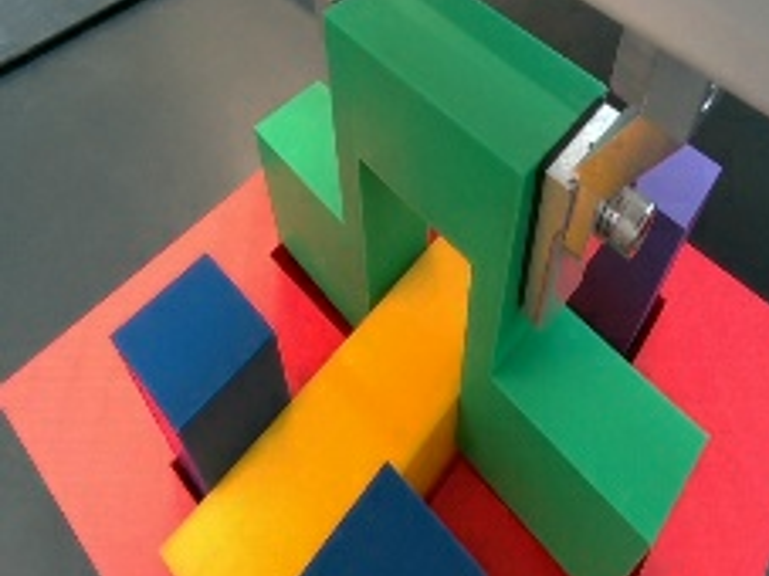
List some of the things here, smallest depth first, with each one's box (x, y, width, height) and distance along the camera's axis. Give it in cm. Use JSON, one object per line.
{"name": "blue block", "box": [112, 258, 176, 233], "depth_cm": 13.4}
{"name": "purple block", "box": [569, 146, 153, 213], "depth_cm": 19.7}

